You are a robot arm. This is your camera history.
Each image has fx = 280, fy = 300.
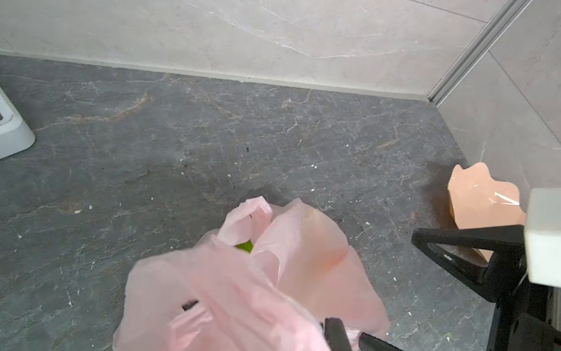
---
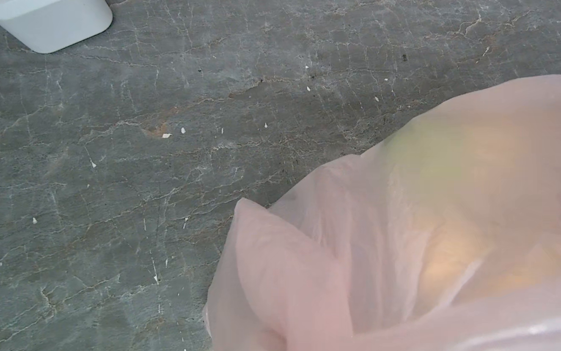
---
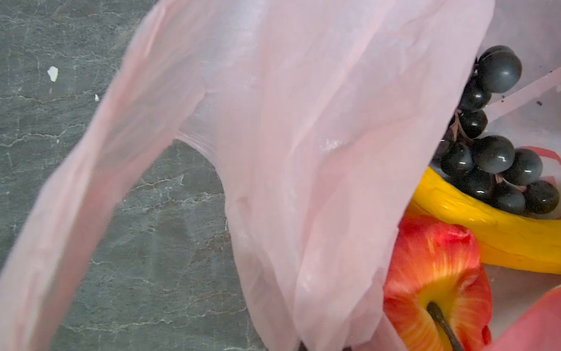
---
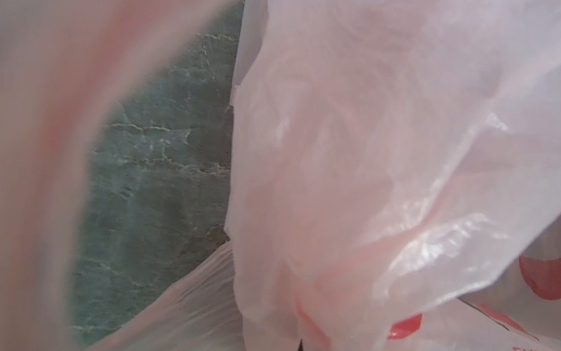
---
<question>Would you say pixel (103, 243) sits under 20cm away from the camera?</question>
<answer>yep</answer>
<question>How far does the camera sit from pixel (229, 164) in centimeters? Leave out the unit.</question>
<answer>13.4</answer>
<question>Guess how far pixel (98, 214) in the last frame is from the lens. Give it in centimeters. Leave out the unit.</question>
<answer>11.9</answer>
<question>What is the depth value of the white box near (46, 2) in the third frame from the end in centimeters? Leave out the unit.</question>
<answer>25.6</answer>
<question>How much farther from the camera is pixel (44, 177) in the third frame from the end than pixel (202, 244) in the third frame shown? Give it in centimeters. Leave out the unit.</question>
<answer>8.9</answer>
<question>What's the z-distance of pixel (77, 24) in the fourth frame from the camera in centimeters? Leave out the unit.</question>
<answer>12.3</answer>
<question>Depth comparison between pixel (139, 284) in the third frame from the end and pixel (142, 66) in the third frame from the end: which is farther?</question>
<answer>pixel (142, 66) in the third frame from the end</answer>
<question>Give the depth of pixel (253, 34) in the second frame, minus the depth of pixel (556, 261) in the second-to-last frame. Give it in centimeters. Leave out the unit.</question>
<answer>18.7</answer>
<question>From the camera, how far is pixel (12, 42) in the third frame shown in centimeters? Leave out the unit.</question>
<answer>21.9</answer>
